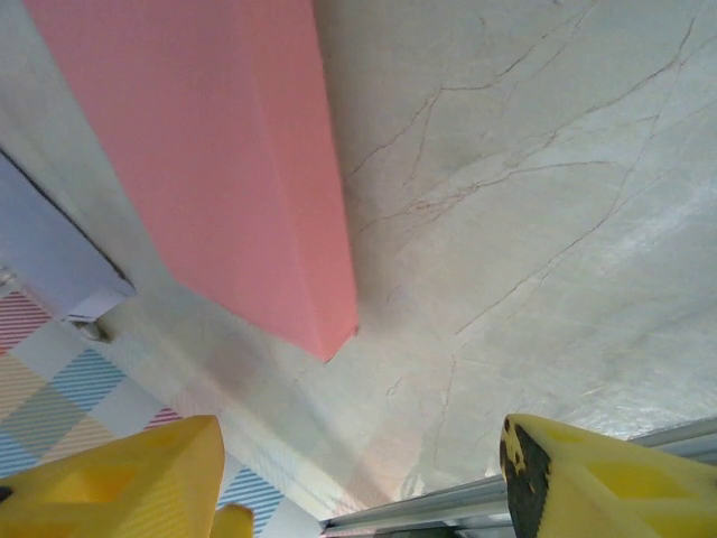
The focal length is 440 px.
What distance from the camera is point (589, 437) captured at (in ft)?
0.254

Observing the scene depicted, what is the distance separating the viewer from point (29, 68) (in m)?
0.263

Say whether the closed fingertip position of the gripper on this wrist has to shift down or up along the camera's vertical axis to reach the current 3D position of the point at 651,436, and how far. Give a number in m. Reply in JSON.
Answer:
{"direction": "down", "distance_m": 0.040}

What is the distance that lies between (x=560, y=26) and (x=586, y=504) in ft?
0.375

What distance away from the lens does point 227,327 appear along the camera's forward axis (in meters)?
0.367

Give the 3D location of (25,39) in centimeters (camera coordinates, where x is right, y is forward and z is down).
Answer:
(-18.4, 24.6, -13.0)

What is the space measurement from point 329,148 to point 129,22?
2.99 inches

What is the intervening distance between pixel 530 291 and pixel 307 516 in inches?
28.55

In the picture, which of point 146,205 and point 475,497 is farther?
point 475,497

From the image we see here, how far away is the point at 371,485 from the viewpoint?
1.471 feet

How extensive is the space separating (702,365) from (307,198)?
15.8 cm

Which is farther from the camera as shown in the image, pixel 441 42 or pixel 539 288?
pixel 539 288

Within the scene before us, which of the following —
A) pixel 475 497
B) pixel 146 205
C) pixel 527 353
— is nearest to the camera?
pixel 527 353

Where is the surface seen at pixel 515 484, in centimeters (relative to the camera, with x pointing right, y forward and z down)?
(3.2, 8.6, 4.2)

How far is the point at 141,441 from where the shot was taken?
78 millimetres

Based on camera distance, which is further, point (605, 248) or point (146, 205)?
point (146, 205)

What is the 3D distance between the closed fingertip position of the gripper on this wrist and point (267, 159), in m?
0.091

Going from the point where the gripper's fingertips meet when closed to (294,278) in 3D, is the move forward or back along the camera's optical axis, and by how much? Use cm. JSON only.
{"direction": "forward", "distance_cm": 9.0}

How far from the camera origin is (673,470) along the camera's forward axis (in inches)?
2.61

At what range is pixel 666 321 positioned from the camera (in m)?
0.156

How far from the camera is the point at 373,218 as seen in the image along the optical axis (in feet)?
0.647

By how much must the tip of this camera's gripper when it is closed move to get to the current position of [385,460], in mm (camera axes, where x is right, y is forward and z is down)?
(27, 287, 129)

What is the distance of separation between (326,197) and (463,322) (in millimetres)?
93

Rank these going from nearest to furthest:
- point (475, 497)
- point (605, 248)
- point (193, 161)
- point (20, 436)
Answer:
point (605, 248) < point (193, 161) < point (475, 497) < point (20, 436)

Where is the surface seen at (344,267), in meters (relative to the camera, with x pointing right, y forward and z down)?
(-0.004, 0.200, -0.002)

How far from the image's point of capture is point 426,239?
0.190 m

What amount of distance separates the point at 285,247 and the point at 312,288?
0.023 m
